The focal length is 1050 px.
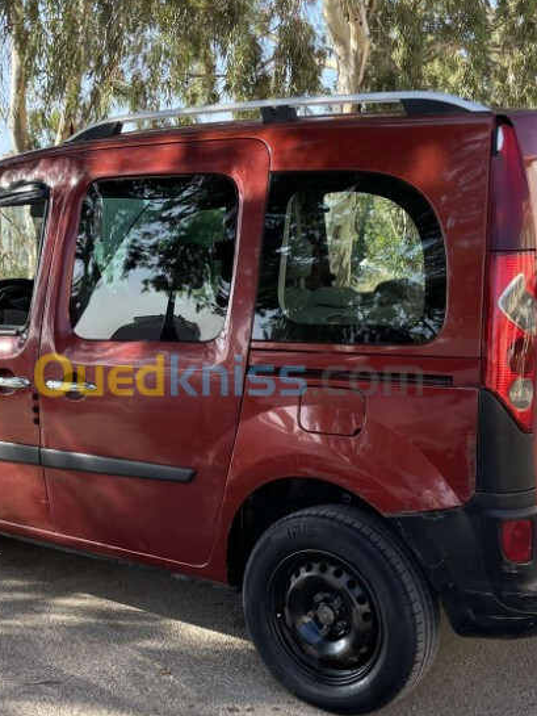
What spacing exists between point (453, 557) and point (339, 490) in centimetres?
48

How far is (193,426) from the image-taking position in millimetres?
3655

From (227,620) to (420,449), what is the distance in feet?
5.02

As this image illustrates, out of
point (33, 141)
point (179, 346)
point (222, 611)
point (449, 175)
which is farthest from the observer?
point (33, 141)

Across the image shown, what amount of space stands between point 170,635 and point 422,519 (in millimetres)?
1424

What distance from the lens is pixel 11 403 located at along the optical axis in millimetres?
4185

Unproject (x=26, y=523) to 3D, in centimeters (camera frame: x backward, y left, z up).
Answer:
(-429, 100, -68)

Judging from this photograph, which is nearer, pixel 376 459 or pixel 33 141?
pixel 376 459

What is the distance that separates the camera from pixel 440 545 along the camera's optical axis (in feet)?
10.3

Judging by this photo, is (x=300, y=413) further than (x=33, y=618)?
No

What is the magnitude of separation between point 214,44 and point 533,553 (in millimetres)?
10185

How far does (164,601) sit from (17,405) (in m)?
1.07

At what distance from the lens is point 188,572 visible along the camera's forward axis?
3821mm

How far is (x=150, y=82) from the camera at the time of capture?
41.2 feet

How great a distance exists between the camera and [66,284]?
4.07m

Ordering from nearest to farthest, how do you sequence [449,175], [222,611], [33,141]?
[449,175], [222,611], [33,141]

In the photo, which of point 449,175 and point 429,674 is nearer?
point 449,175

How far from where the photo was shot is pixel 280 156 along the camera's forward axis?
3.50 m

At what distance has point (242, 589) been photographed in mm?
3646

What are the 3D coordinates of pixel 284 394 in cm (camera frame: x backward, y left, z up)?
(-341, -5, -12)

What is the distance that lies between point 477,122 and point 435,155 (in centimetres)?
15

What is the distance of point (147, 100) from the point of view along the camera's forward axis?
12697mm

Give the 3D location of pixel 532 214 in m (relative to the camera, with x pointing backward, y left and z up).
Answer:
(-3.07, -0.76, 0.41)
